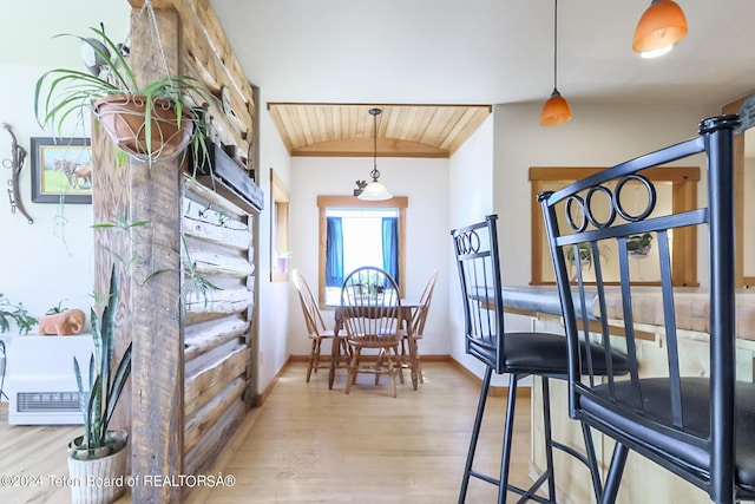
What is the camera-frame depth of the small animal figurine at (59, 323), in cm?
244.7
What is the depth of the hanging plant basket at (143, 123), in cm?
128.0
